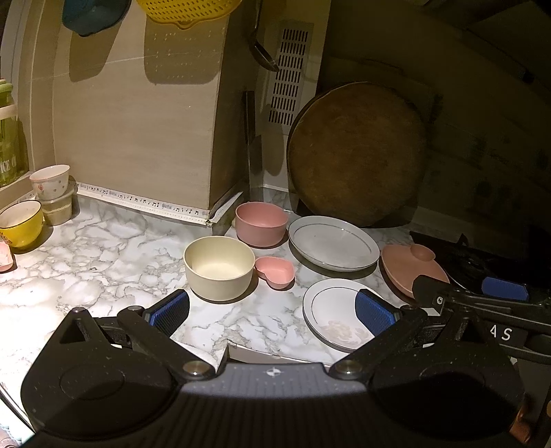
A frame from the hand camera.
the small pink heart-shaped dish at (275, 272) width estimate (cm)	6.5
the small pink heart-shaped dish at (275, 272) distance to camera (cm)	46.8
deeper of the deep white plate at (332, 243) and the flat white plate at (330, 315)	deep white plate
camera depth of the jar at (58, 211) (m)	0.458
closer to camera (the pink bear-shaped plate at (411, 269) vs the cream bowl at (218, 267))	cream bowl
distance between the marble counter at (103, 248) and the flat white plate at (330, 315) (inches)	17.6
